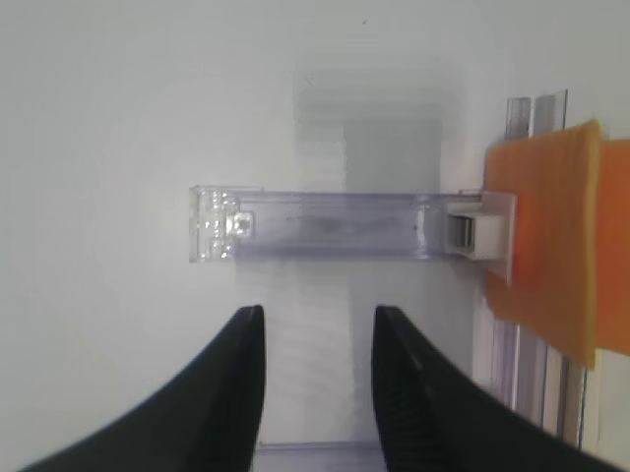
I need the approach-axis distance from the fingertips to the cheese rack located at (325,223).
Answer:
Still 5.3 inches.
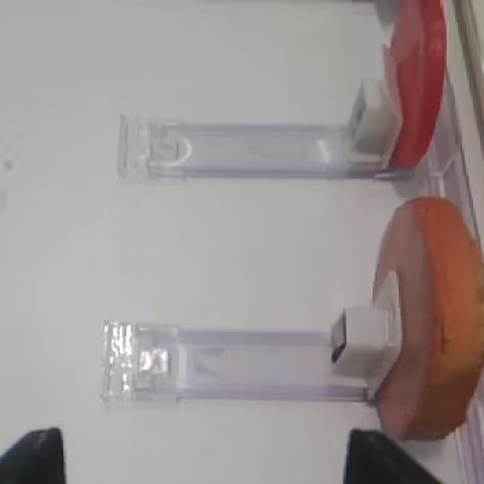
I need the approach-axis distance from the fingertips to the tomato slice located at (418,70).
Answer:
Still 9.0 inches.
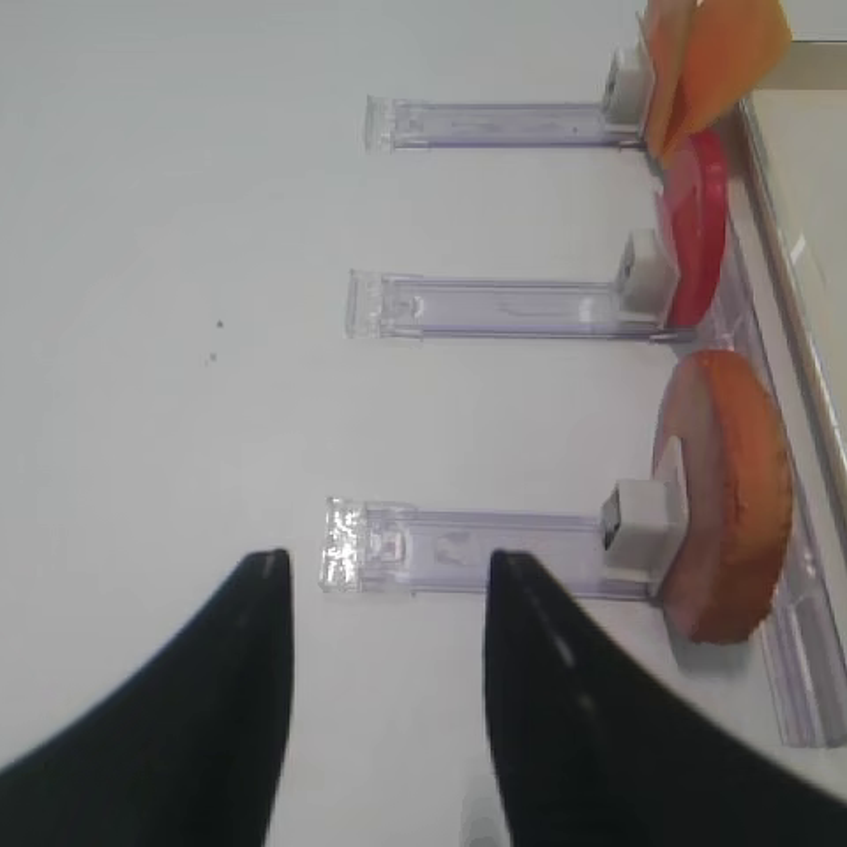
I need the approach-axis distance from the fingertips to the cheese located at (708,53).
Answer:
Still 13.9 inches.
